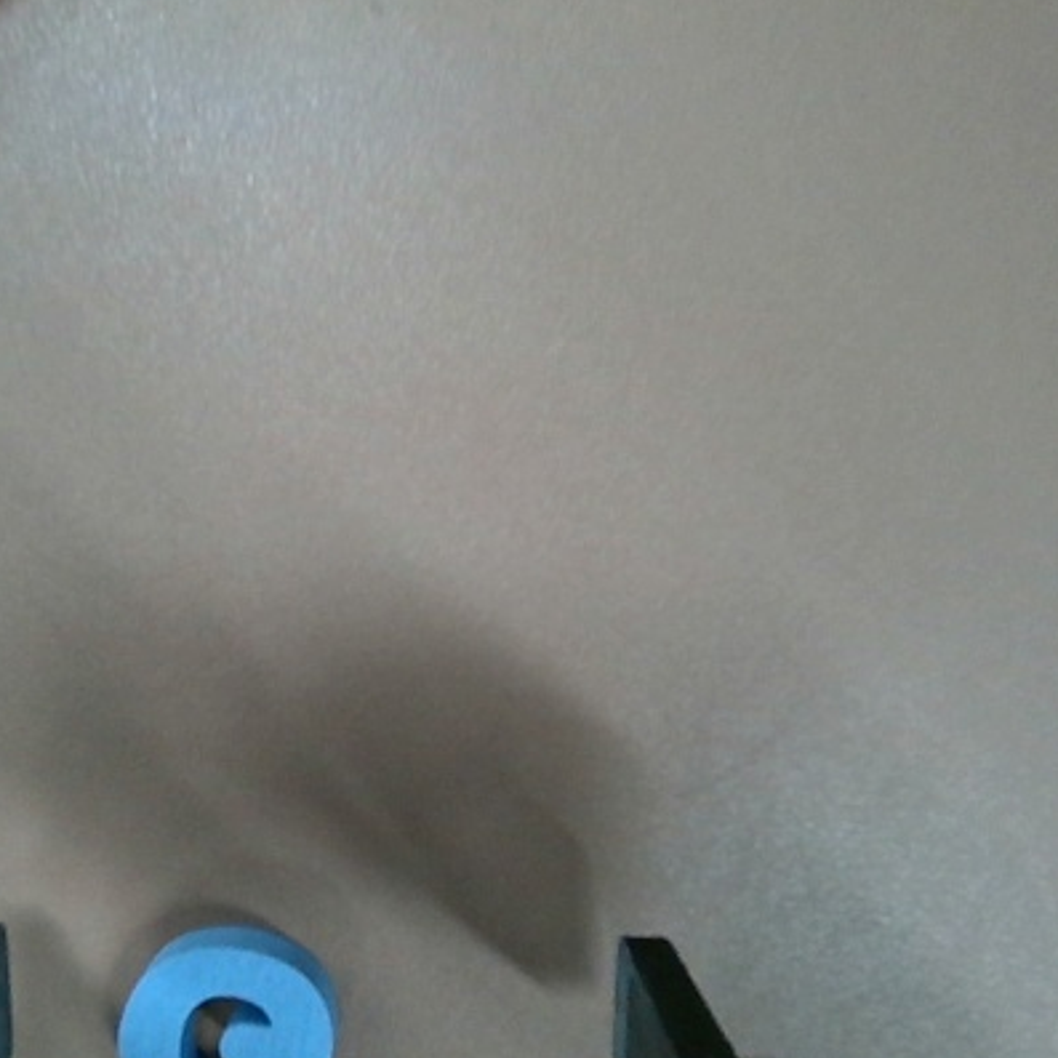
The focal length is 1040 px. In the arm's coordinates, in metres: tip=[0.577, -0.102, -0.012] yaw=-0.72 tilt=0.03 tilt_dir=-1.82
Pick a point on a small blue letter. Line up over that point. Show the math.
Small blue letter: at (230, 1038)
Spot straight below the gripper: (313, 982)
Gap right in the picture ~ -0.012 m
Gap up in the picture ~ -0.003 m
Picture right, in the arm's axes = (cos(yaw), sin(yaw)) = (cos(-0.72), sin(-0.72)) = (0.752, -0.659)
Picture up, in the arm's axes = (-sin(yaw), cos(yaw)) = (0.659, 0.752)
Move = gap right * picture right + gap up * picture up = -0.012 * (0.752, -0.659) + (-0.003) * (0.659, 0.752) = (-0.011, 0.006) m
New position = tip + move = (0.577, -0.102) + (-0.011, 0.006) = (0.566, -0.096) m
Distance to move = sqrt((-0.011)**2 + 0.006**2) = 0.013 m
Lined up already (within 0.02 m)? 0.013 < 0.02, so yes
